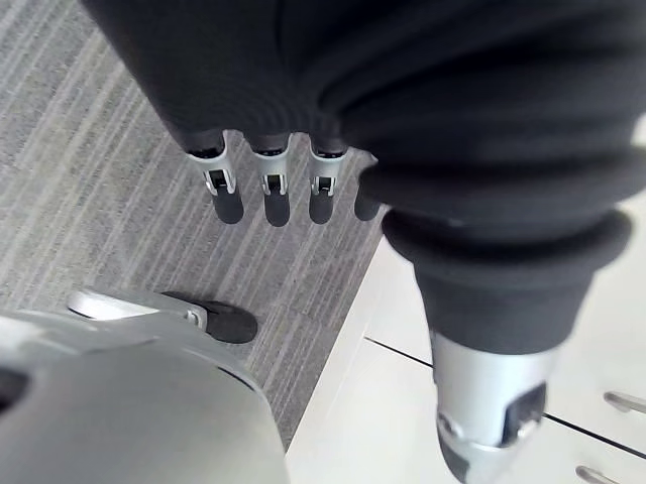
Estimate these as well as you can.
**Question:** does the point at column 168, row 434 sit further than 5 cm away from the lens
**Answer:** Yes

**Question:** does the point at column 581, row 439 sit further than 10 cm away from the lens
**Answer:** Yes

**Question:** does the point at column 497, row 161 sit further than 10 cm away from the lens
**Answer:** No

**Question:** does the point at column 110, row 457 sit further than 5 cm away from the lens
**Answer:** Yes

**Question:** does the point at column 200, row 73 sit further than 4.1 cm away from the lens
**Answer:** Yes

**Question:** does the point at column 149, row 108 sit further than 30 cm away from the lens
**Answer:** Yes

